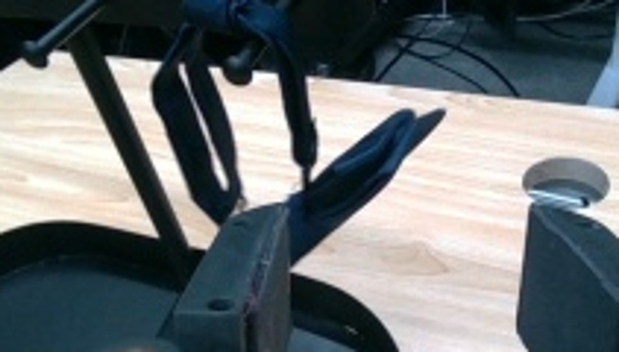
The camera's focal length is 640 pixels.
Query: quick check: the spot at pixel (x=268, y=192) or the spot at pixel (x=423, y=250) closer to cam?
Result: the spot at pixel (x=423, y=250)
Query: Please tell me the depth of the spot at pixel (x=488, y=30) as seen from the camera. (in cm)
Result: 185.4 centimeters
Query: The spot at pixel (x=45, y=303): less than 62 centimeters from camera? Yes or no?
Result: yes
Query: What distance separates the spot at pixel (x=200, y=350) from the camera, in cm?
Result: 7.4 centimeters
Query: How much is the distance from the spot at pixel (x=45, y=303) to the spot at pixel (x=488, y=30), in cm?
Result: 169.9 centimeters
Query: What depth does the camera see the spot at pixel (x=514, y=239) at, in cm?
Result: 34.3 centimeters
